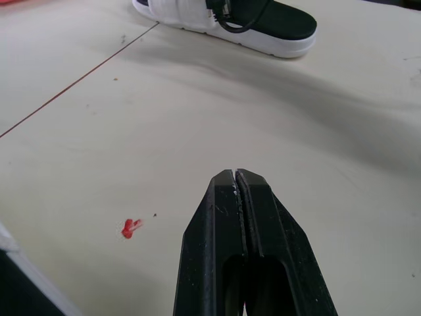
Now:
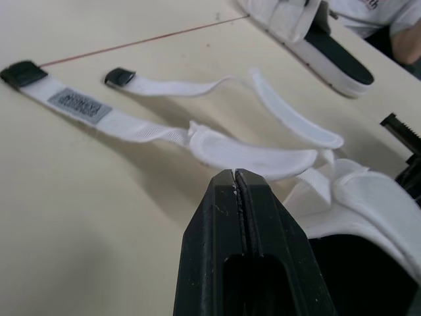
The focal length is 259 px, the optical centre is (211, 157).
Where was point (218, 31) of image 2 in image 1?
[127, 56]
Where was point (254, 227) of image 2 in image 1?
on the gripper
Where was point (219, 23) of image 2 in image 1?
[127, 46]
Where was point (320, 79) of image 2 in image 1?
[258, 53]
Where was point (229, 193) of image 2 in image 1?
on the gripper
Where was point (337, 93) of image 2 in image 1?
[282, 60]
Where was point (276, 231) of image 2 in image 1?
on the gripper
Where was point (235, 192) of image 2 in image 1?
on the gripper
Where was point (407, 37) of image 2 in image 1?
out of view
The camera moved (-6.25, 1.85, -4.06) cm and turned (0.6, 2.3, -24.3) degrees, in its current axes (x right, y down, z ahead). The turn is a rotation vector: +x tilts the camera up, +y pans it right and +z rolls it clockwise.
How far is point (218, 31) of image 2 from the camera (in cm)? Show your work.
In image 1: (127, 56)
Lens distortion: small
Without the rotation = (127, 56) rotated by (-0.6, -2.3, 24.3) degrees = (165, 30)
Shift in x = 165 - 218 = -53 px
Pixels from centre = 165 - 211 = -46 px
Depth = (focal length * move right - pixels from centre * move ahead) / shift = (259 * (-6.25) - (-46) * (-4.06)) / (-53) = (-1618.75 - 186.76) / (-53) = -1805.51 / (-53) = 34.1 cm
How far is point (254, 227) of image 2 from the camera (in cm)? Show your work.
In image 1: it moves with the camera, so can't triangulate
Estimated depth: about 6.3 cm
